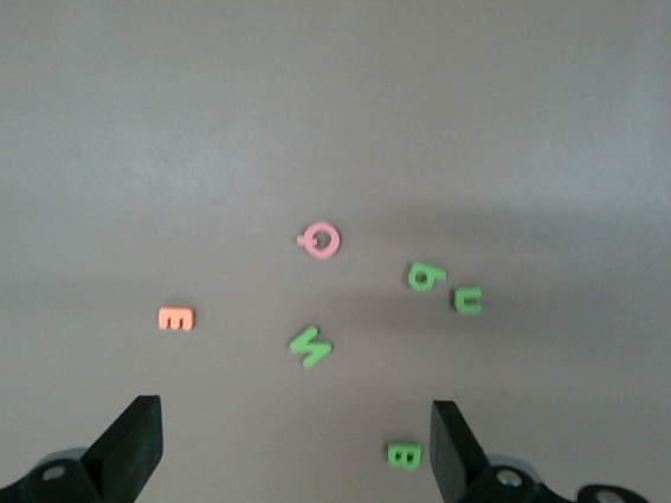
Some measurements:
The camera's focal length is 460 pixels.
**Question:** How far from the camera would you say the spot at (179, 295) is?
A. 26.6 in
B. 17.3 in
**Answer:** B

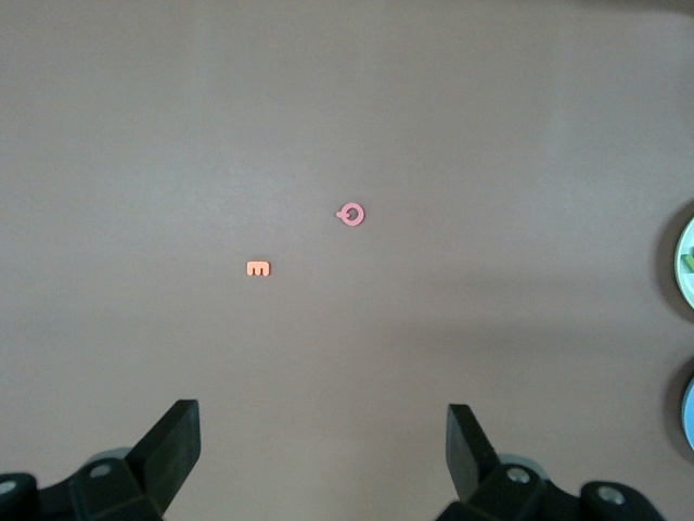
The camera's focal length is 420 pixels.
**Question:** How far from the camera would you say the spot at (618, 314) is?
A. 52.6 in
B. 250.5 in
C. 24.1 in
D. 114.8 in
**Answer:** C

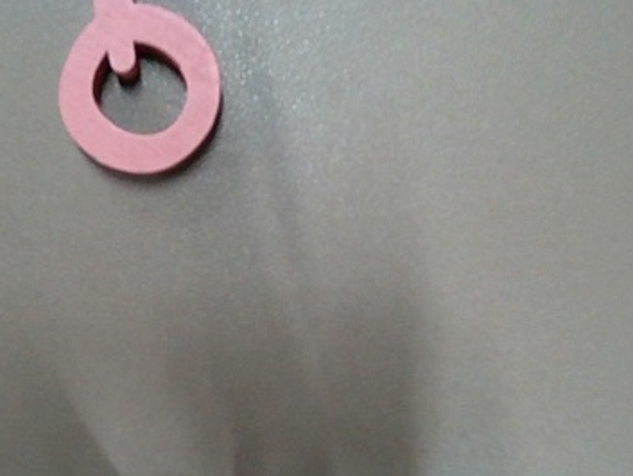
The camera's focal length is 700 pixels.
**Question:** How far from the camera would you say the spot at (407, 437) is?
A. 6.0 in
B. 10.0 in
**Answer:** A

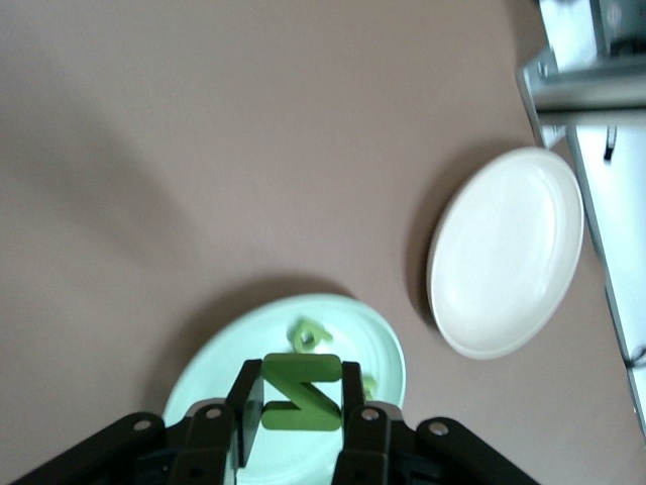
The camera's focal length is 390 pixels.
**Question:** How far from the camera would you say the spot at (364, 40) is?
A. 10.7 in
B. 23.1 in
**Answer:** A

